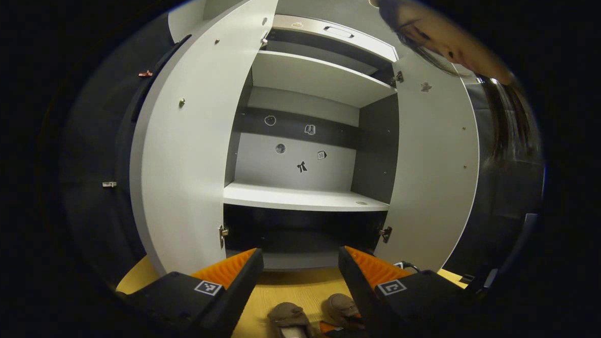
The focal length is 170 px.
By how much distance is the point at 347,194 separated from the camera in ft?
0.786

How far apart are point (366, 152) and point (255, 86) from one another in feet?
0.769

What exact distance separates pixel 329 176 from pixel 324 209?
130mm

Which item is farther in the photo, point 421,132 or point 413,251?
point 421,132

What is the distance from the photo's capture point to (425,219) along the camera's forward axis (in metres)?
0.119

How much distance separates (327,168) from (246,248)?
0.189m

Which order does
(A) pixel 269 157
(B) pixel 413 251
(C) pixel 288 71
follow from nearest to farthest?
(B) pixel 413 251 < (C) pixel 288 71 < (A) pixel 269 157

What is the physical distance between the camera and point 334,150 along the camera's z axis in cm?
27.6

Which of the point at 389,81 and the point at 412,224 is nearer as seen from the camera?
the point at 412,224

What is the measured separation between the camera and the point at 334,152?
0.908 ft

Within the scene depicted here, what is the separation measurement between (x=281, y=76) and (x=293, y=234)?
0.273 metres

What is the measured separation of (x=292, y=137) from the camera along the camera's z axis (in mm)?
260

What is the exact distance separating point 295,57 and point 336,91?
0.351 ft

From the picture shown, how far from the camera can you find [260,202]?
139 mm

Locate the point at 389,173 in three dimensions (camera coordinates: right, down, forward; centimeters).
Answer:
(12.0, 0.5, 19.4)

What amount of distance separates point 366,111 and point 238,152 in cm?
23.9

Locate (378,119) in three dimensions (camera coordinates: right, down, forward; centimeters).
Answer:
(12.6, -9.3, 23.1)

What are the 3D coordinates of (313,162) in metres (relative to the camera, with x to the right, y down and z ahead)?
(0.021, -0.012, 0.268)

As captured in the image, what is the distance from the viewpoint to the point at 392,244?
5.82 inches

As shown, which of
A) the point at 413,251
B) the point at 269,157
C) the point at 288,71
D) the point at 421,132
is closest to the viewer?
the point at 413,251

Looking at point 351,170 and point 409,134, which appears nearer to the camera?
point 409,134

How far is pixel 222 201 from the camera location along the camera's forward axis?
0.129 metres

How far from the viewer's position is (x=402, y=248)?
132 millimetres
